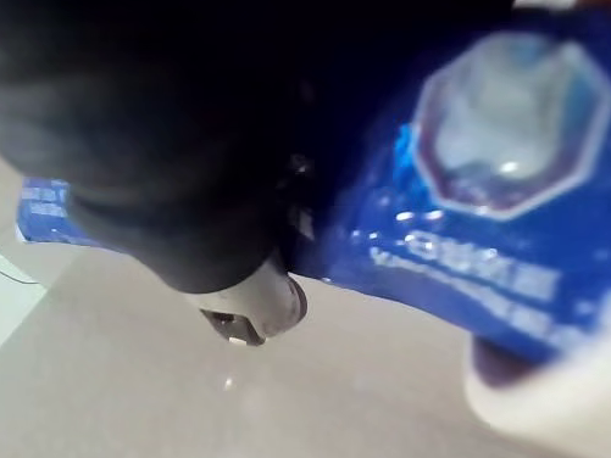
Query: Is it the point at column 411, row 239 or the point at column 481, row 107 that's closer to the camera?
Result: the point at column 411, row 239
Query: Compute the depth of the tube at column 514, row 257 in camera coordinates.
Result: 6.5 centimetres
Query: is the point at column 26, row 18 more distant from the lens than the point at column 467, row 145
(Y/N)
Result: N
